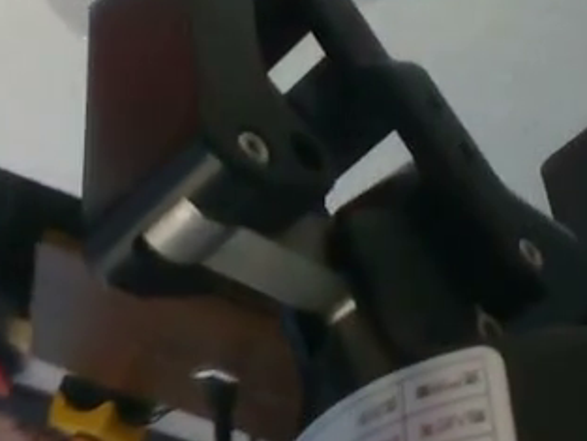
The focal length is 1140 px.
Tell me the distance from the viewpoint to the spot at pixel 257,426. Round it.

About 1.12 m.

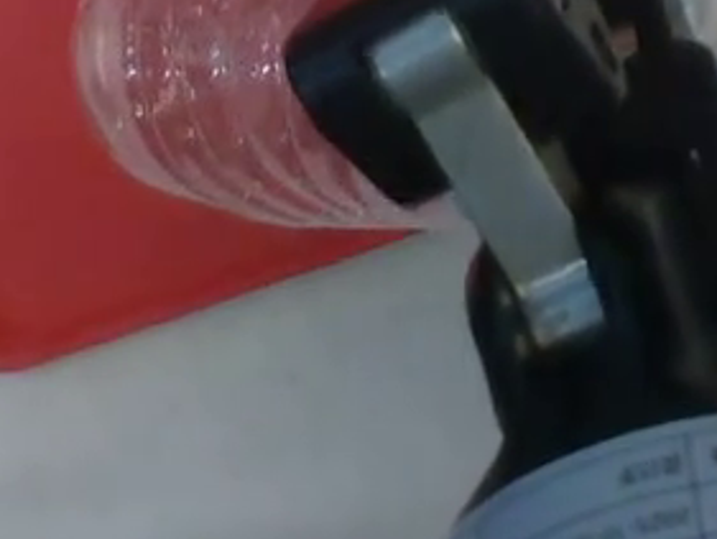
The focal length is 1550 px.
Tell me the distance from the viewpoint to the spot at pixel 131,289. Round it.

About 0.50 m.

